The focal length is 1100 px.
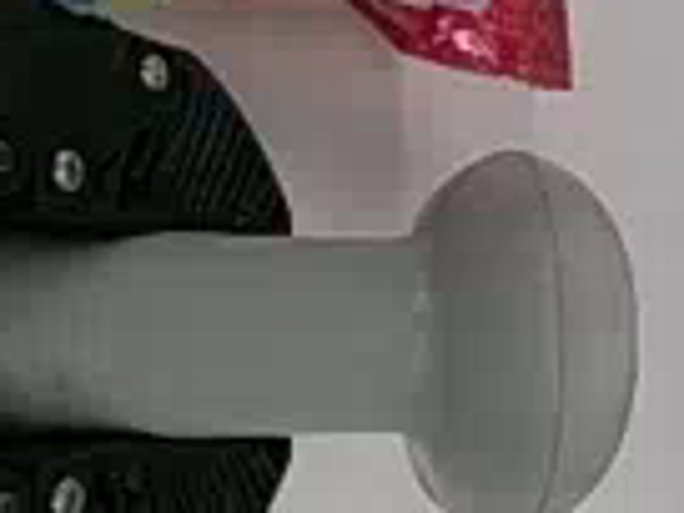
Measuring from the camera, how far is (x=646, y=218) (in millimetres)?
414

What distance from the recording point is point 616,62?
419 millimetres

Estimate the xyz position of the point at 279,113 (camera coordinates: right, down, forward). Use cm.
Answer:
(-1.6, -4.1, 33.6)

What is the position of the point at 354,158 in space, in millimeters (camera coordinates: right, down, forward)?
(5, -30, 347)

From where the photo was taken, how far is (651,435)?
15.67 inches

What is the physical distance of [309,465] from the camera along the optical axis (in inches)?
12.77

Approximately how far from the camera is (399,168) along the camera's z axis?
35.6 centimetres

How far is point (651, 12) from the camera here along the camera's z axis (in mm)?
435

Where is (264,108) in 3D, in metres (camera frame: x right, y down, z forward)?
(-0.020, -0.042, 0.334)

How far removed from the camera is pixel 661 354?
0.407m

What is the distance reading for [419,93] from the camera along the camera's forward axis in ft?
1.196

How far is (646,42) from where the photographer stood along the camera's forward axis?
1.408 feet
